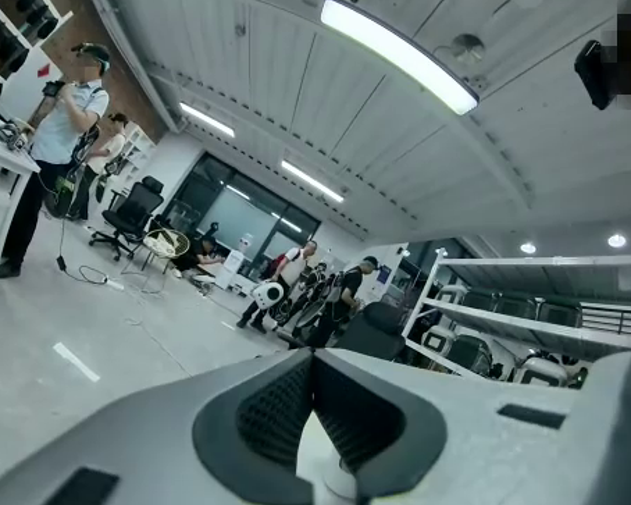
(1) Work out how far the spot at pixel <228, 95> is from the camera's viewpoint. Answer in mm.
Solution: 2650
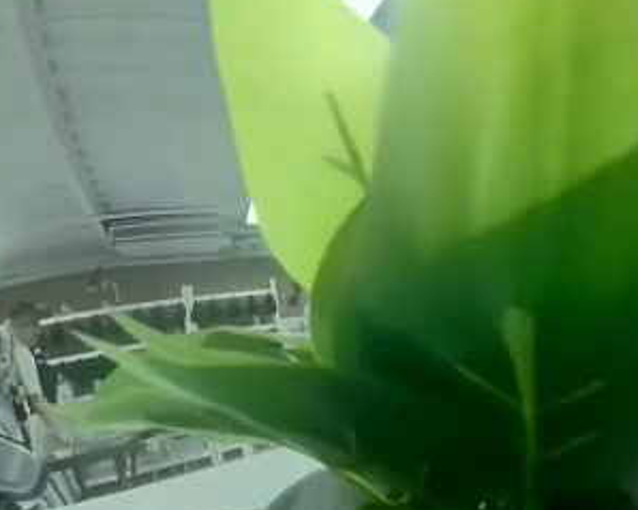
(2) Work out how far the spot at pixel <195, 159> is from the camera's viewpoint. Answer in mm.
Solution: 3206
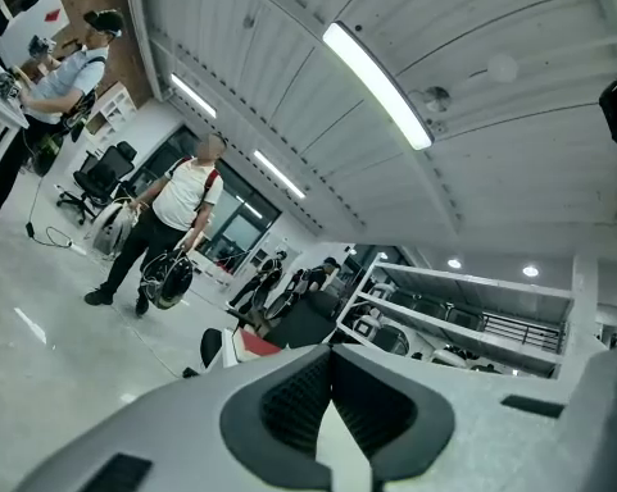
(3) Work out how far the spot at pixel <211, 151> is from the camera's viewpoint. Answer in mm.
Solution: 1380
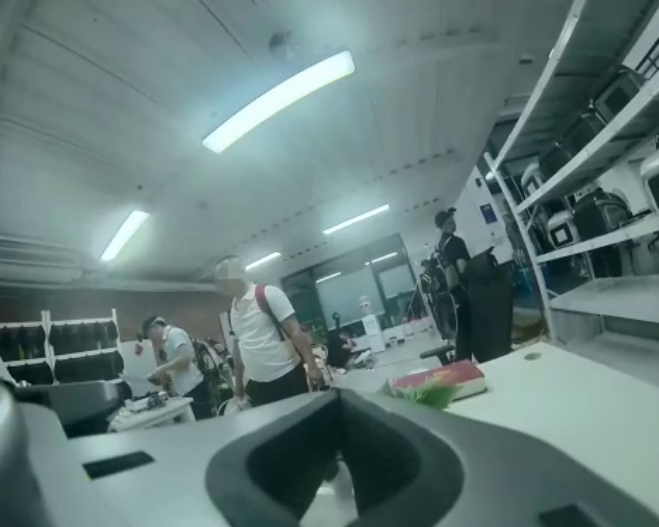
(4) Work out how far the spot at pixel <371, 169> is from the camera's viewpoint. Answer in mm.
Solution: 2899
